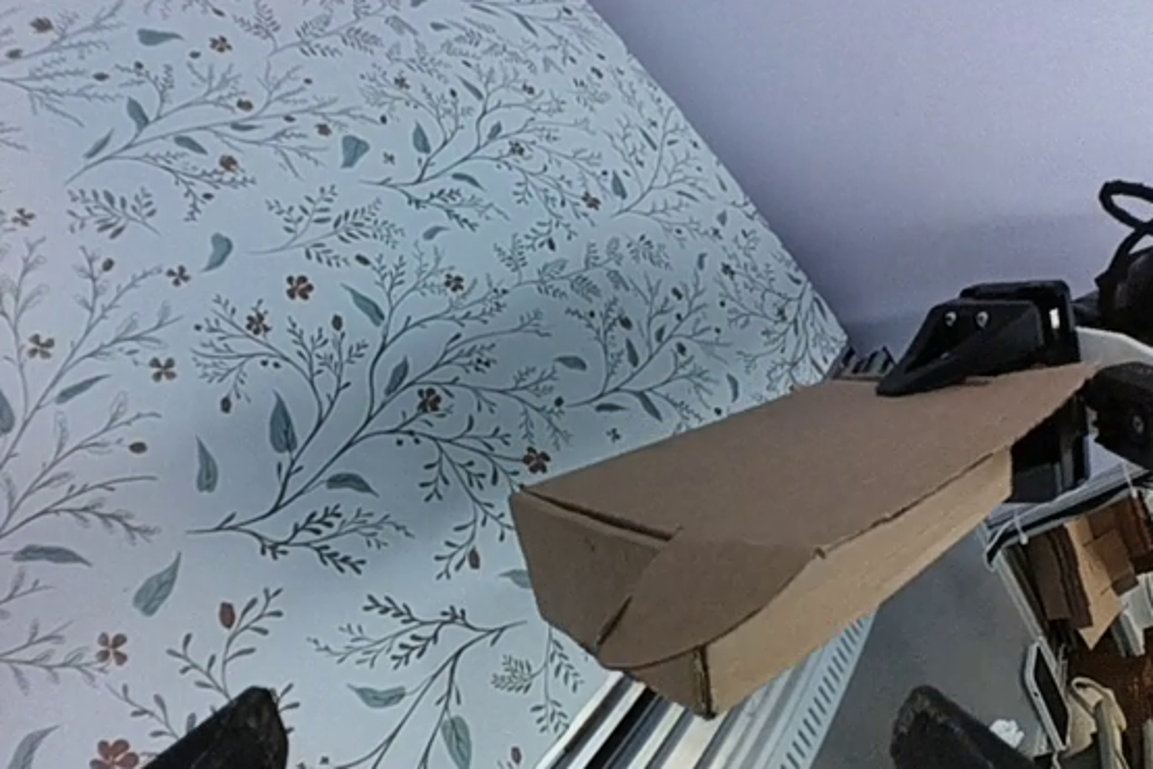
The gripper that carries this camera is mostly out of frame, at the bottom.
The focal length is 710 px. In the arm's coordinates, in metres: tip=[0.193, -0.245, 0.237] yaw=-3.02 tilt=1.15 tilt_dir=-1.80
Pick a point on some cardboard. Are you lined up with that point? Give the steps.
Cardboard: at (711, 553)
Spot straight below the gripper: (249, 751)
Offset right in the image ≈ 0.054 m
Offset up in the image ≈ 0.048 m
Image right, in the arm's axes = (cos(yaw), sin(yaw)) = (cos(-3.02), sin(-3.02)) = (-0.993, -0.121)
Image up, in the arm's axes = (-sin(yaw), cos(yaw)) = (0.121, -0.993)
Move = offset right · image right + offset up · image up = 0.054 · (-0.993, -0.121) + 0.048 · (0.121, -0.993) = (-0.048, -0.054) m
Goal = tip + move = (0.193, -0.245) + (-0.048, -0.054) = (0.145, -0.299) m
Distance to move = √((-0.048)² + (-0.054)²) = 0.072 m
Lined up (within 0.02 m)? 0.072 ≥ 0.02, so no
